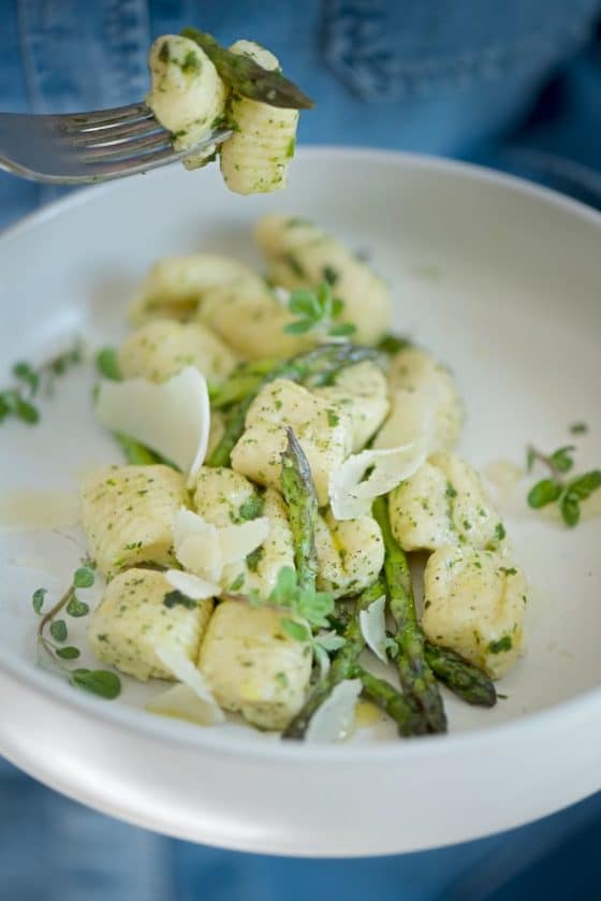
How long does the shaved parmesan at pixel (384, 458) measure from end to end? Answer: 42 millimetres
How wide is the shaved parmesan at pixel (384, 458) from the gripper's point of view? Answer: 13 millimetres
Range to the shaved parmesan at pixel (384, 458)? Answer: 466 millimetres
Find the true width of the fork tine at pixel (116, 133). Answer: 4 millimetres
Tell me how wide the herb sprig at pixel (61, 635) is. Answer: 16 millimetres
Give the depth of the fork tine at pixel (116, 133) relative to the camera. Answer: 438 millimetres
